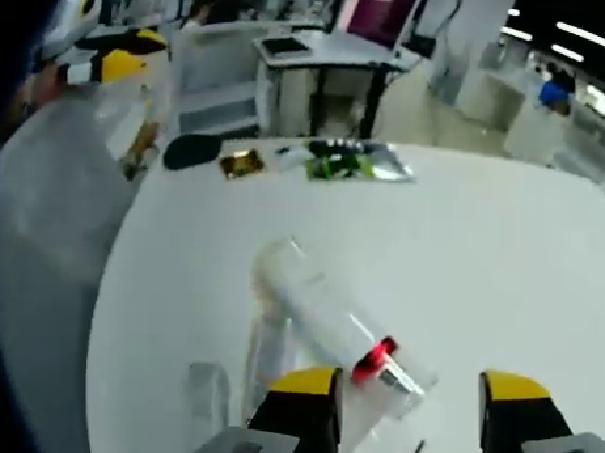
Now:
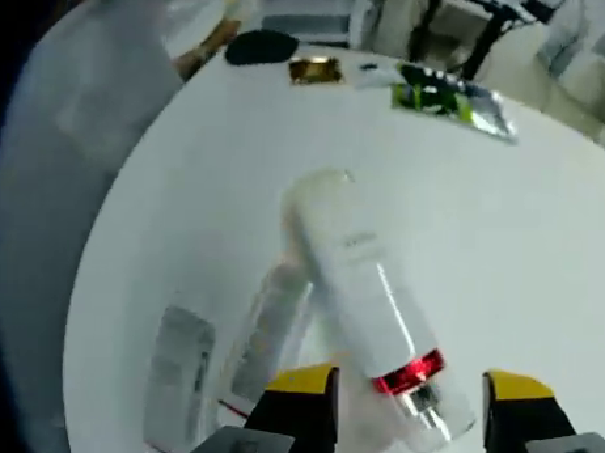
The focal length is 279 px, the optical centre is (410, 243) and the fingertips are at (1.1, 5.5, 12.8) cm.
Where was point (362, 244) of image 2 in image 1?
[316, 282]
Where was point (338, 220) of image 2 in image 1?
[297, 272]
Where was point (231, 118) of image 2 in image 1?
[186, 217]
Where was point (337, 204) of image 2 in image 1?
[292, 260]
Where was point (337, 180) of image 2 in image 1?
[287, 243]
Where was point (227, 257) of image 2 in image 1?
[217, 321]
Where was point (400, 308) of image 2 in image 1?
[355, 315]
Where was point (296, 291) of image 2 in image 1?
[280, 326]
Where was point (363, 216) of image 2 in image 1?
[312, 263]
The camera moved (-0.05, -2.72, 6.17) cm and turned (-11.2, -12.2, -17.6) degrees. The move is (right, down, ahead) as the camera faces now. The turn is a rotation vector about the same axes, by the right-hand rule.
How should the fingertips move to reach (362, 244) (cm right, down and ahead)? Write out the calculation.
In image 1: (316, 282)
Lens distortion: small
Corrected for the turn = (316, 282) rotated by (11.2, 12.2, 17.6) degrees = (379, 207)
Disparity in y = 207 − 244 = -37 px
Pixels from centre = 207 − 243 = -36 px
Depth = (focal length × move down − pixels from centre × move ahead) / disparity = (279 × (-2.72) − (-36) × 6.17) / (-37) = (-758.88 − (-222.12)) / (-37) = -536.76 / (-37) = 14.5 cm
Right of the camera = (x − centre x) × depth / focal length = (362 − 410) × 14.5 / 279 = -2.5 cm
Down from the camera = (y − centre y) × depth / focal length = (244 − 243) × 14.5 / 279 = 0.1 cm
From the fingertips = (right, down, depth) − fingertips = (-2.5, 0.1, 14.5) − (1.1, 5.5, 12.8) = (-3.6, -5.4, 1.7) cm
Would the fingertips close on that exact spot? no
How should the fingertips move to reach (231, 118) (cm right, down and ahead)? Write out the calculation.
In image 1: (186, 217)
Lens distortion: too large to triangulate
Estimated depth ≈ 20.4 cm
Right of the camera ≈ -17.1 cm
Down from the camera ≈ -11.9 cm
From the fingertips = (right, down, depth) − fingertips = (-17.1, -11.9, 20.4) − (1.1, 5.5, 12.8) = (-18.2, -17.4, 7.6) cm
Would the fingertips close on that exact spot? no
